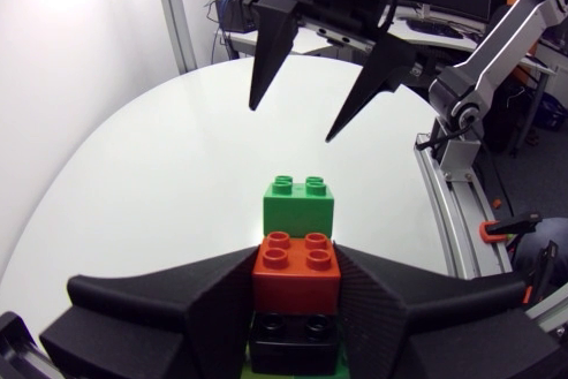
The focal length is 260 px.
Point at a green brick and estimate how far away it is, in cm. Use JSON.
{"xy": [297, 206], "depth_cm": 11.7}
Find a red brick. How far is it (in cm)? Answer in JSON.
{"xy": [296, 256], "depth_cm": 9.9}
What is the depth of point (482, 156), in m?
1.41
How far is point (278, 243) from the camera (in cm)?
10.3
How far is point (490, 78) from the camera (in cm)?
27.3
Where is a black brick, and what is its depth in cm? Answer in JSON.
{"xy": [296, 339], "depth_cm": 7.7}
